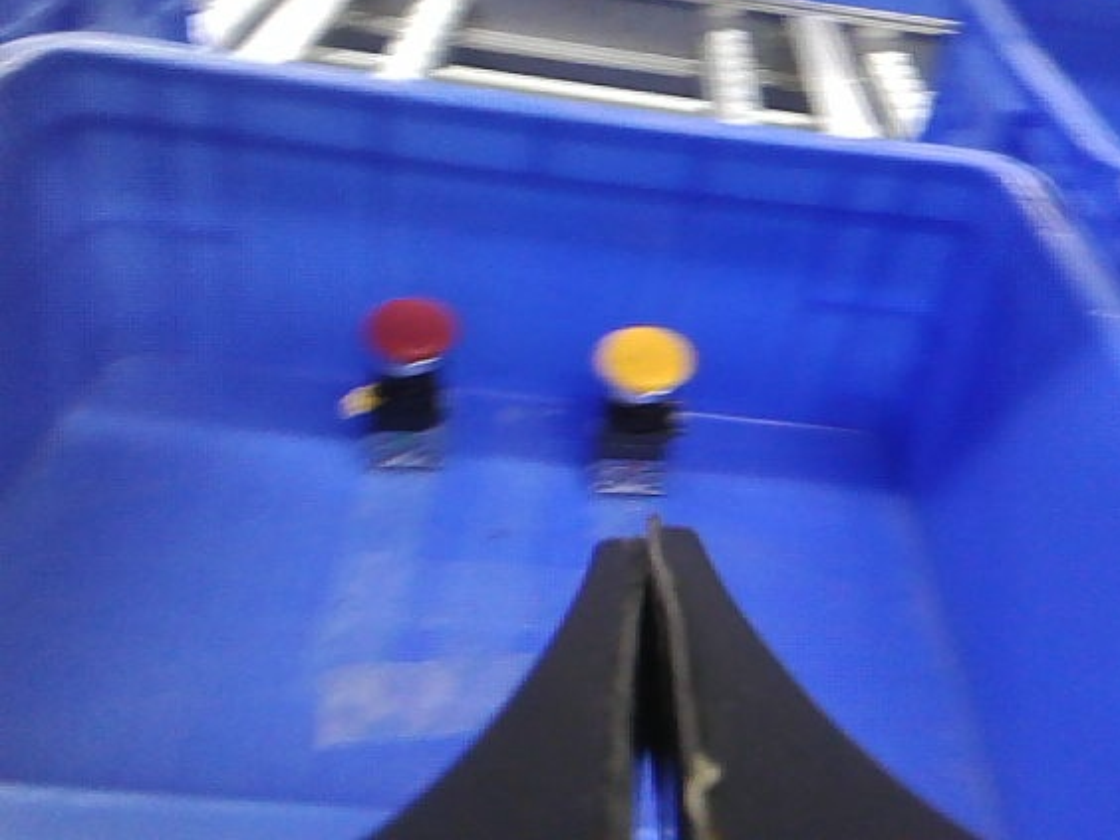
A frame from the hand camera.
1. Which should a helper touch first if told to work through the objects from left to right in this photo, the yellow button at 642,362 or the red button at 408,328?
The red button
2. Which direction, as seen by the camera, would carry the red button at 408,328 away from the yellow button at 642,362 rather than toward it: right or left?
Left
